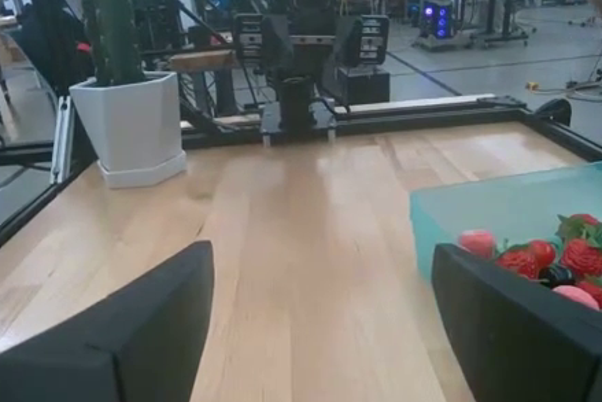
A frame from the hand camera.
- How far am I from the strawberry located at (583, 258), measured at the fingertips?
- around 26.7 centimeters
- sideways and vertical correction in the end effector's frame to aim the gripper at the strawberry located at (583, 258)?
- 18.8 centimeters to the right and 8.8 centimeters down
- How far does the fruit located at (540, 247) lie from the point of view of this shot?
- around 31.2 centimeters
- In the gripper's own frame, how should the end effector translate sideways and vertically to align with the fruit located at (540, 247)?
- 16.8 centimeters to the right and 8.8 centimeters down
